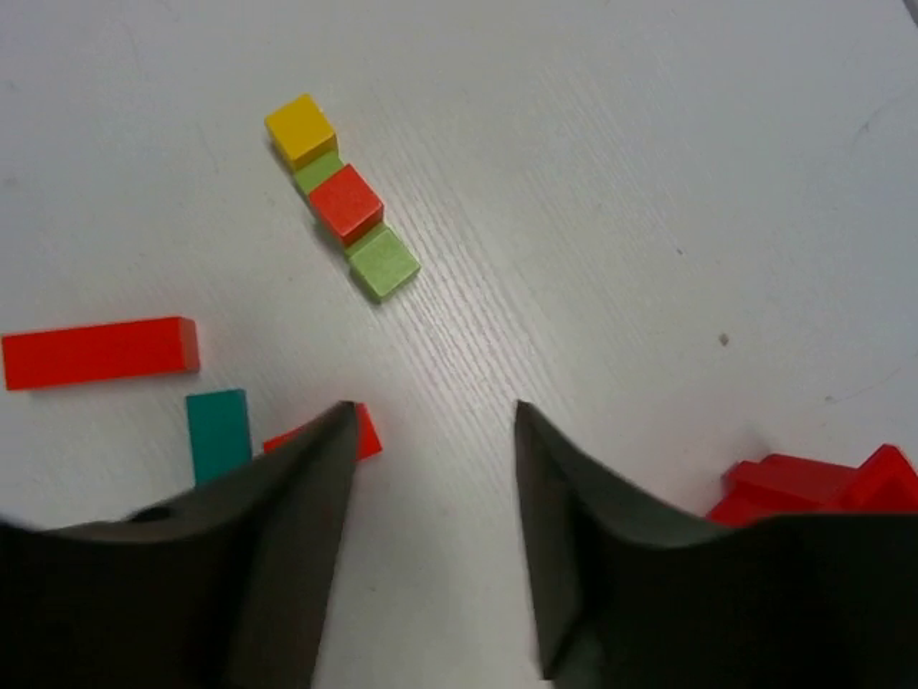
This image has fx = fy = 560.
In the picture, is moving to the red block at 138,348 from the centre a move towards or away from the left edge?
towards
If x were measured leftward from the right edge, which of the green bar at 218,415 and the image centre would have the higher x, the object or the centre?
the object
From the camera's view, is the claim 'the light green block at 383,264 is not right of the green bar' mistaken?
yes
Going to the red block at 138,348 after the light green block at 383,264, would the gripper head left or right?
left
Scanning this image left to right, as in English, would you reach the yellow cube at 301,129 before or after the centre?
before
If the image is read out row by row starting from the top, is the yellow cube at 301,129 reached after the red block at 138,348?
no
